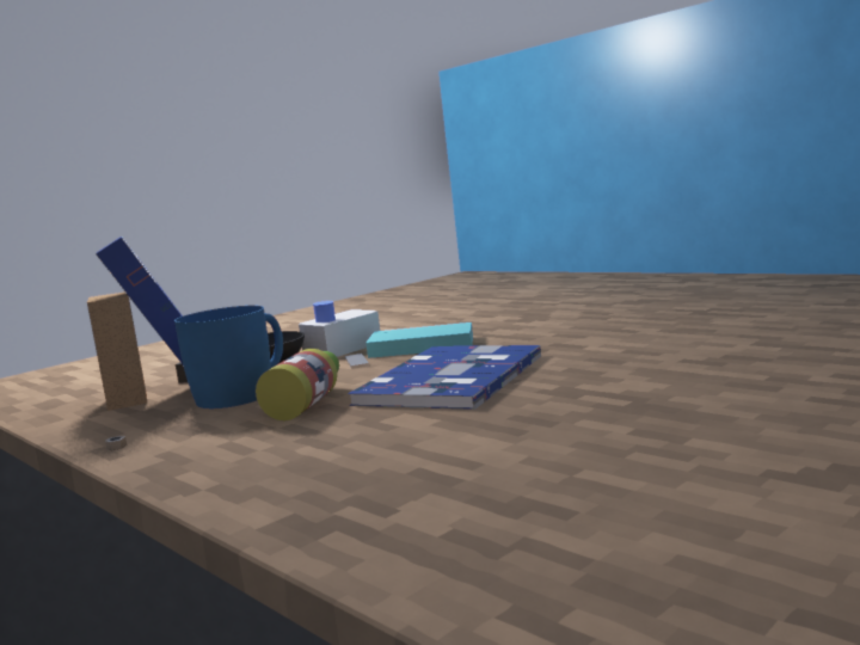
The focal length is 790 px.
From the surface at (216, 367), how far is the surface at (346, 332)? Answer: approximately 247 millimetres
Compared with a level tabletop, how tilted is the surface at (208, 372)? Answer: approximately 86 degrees
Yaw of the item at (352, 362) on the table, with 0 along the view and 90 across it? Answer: approximately 12 degrees
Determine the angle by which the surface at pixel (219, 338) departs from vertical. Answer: approximately 1 degree
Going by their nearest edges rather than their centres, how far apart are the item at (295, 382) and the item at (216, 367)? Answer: approximately 35 millimetres
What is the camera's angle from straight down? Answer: approximately 80 degrees
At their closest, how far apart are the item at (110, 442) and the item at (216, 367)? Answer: approximately 108 millimetres
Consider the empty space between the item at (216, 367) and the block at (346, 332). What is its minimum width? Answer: approximately 94 millimetres
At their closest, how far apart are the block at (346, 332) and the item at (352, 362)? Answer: approximately 24 millimetres
